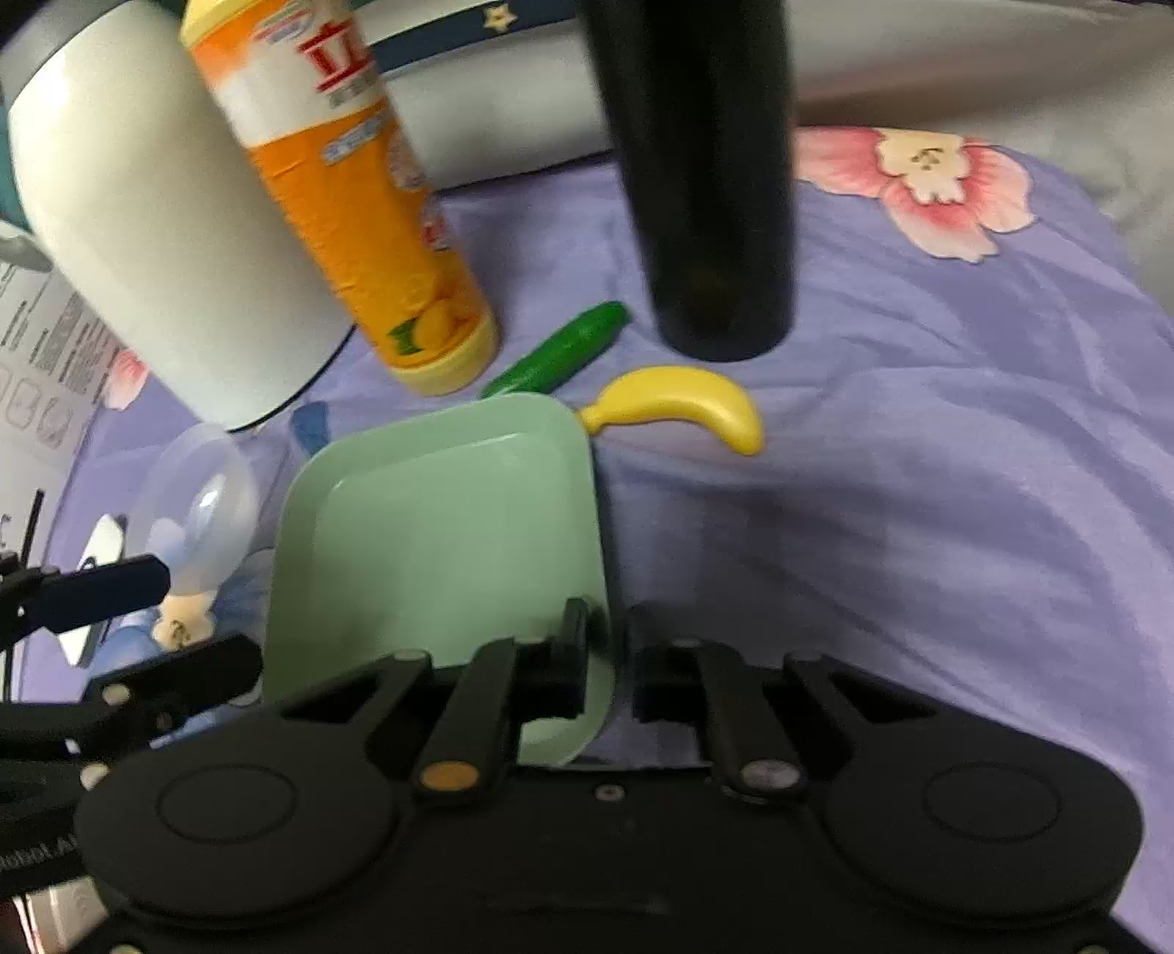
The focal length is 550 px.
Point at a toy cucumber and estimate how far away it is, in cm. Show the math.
Pixel: (566, 353)
Opposite edges: (544, 340), (573, 377)
Apparent size = √((573 − 544)² + (377 − 340)²) = 47 px
True size ≈ 2.0 cm
Distance from the camera = focal length × true size ÷ apparent size = 550 × 2.0 ÷ 47 = 23.4 cm
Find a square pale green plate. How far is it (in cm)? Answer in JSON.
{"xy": [441, 529], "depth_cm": 19.4}
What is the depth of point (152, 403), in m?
0.323
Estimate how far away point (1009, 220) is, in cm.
22.9
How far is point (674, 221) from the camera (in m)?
0.171
